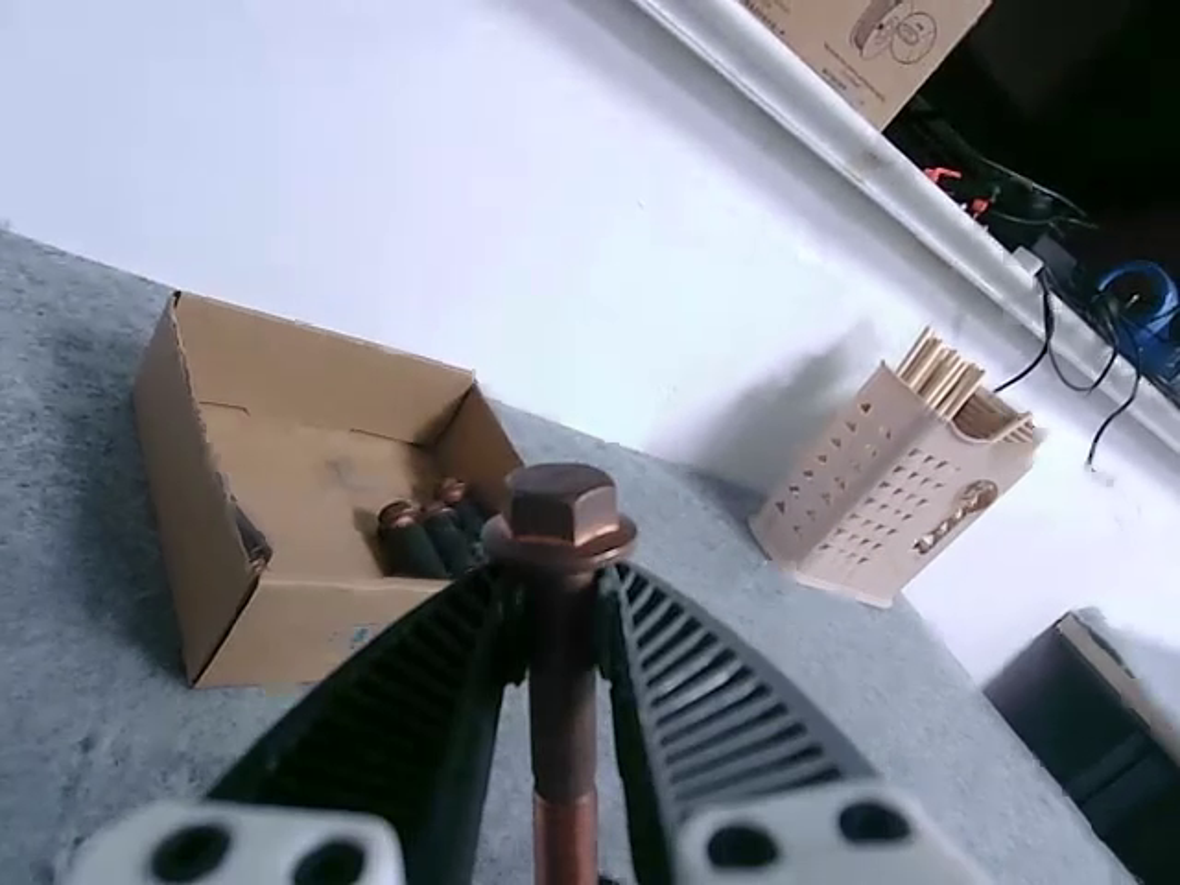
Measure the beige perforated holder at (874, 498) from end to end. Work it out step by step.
True span ≈ 19.4 cm
Opposite edges: (804, 582), (980, 389)
Apparent span = sqrt((980 - 804)^2 + (582 - 389)^2) = 261 px
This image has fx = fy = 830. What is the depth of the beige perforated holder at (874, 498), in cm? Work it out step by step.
Depth = focal length * true span / apparent span = 830 * 19.4 / 261 = 61.7 cm
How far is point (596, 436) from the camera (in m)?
0.61
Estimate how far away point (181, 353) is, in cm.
30.8
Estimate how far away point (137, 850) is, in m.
0.07
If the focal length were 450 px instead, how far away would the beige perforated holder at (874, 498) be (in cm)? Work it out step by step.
Depth = focal length * true span / apparent span = 450 * 19.4 / 261 = 33.4 cm
